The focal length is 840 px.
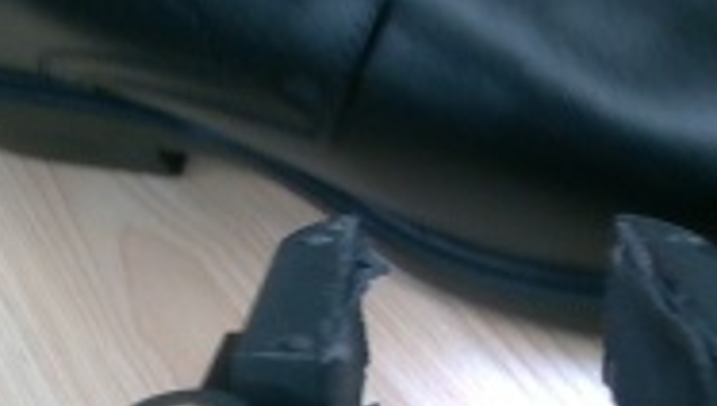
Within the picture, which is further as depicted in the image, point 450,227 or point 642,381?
point 450,227

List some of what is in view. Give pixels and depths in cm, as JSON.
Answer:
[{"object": "shoe", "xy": [607, 51], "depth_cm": 15.5}]

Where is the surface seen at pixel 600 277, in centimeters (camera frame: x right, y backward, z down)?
(5.2, -17.4, 1.6)

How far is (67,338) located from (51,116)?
0.058m

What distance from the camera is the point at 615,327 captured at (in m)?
0.094

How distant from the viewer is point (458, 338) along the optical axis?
19.6 centimetres

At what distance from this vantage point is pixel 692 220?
154 mm

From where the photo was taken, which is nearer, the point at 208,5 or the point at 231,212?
the point at 208,5

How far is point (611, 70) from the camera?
0.505ft

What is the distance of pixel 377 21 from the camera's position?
0.158m

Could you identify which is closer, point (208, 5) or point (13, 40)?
point (208, 5)

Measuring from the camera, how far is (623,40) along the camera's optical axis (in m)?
0.156

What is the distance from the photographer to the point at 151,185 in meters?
0.240

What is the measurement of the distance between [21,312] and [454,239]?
0.396 feet

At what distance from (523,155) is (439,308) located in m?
0.056

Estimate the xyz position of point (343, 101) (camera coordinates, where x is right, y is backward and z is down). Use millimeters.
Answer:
(-3, -165, -20)

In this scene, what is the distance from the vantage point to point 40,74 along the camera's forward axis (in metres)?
0.208
